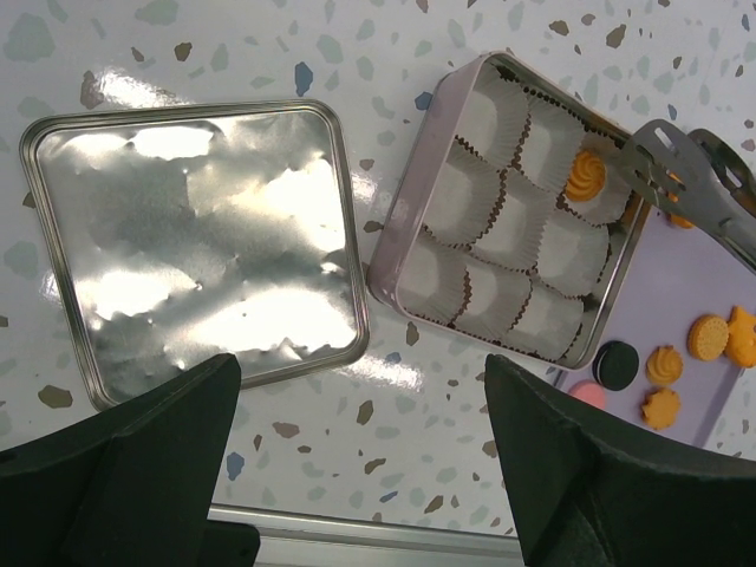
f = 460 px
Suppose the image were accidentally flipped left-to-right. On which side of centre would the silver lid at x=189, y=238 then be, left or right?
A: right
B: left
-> A
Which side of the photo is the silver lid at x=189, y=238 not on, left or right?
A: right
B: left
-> A
